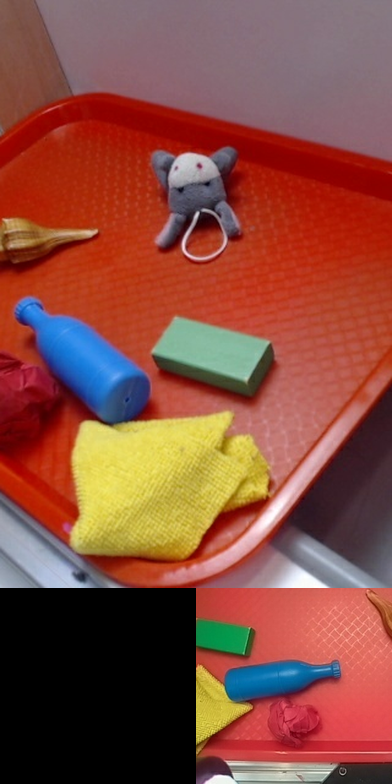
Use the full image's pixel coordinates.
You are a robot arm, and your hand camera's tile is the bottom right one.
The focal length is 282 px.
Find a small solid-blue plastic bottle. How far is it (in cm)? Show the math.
Position in the image: (278, 678)
Endpoints: (225, 687), (340, 667)
Apparent size = √((340 − 225)² + (687 − 667)²) = 117 px
Actual size ≈ 12.3 cm
Depth = focal length × actual size / apparent size = 282 × 12.3 / 117 = 29.6 cm
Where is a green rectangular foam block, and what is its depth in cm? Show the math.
Position in the image: (222, 637)
Endpoints: (219, 652), (225, 622)
Apparent size = √((225 − 219)² + (652 − 622)²) = 31 px
Actual size ≈ 3.4 cm
Depth = focal length × actual size / apparent size = 282 × 3.4 / 31 = 30.9 cm
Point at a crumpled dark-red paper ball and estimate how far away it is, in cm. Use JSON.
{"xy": [294, 722], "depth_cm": 27.9}
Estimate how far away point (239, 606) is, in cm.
32.6
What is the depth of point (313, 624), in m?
0.321
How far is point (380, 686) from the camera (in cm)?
31.3
